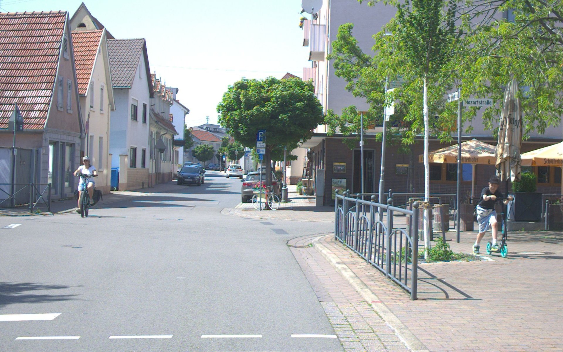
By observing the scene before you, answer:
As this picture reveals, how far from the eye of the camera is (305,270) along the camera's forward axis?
1478 cm

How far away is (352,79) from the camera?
133 ft

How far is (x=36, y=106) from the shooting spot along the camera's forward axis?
125ft

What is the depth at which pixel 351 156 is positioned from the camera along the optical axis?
133 feet

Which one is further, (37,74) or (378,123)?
(37,74)

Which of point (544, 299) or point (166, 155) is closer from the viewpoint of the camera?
point (544, 299)

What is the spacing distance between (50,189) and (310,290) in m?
26.8

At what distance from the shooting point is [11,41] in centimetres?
4058

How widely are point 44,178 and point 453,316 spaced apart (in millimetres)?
28487

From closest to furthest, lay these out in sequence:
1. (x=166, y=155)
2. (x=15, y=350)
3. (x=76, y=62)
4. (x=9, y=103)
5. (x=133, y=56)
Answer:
(x=15, y=350)
(x=9, y=103)
(x=76, y=62)
(x=133, y=56)
(x=166, y=155)

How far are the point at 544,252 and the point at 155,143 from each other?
49507 mm

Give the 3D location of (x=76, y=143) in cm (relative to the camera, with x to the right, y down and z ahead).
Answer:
(-840, -117, 4149)

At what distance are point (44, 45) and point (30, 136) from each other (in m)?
4.35

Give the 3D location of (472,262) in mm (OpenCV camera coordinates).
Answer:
(2827, 1315, 14714)

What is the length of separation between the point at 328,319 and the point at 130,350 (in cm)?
227

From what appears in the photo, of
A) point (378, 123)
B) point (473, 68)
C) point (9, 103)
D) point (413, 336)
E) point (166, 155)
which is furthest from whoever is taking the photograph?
point (166, 155)

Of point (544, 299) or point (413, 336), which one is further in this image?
point (544, 299)

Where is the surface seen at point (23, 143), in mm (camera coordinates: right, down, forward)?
(-9670, -1084, 37842)

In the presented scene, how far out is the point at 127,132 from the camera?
57.5 metres

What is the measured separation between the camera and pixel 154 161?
64911 millimetres

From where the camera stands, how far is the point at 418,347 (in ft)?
26.7

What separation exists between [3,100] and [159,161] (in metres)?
29.6

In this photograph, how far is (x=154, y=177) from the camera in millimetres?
64411
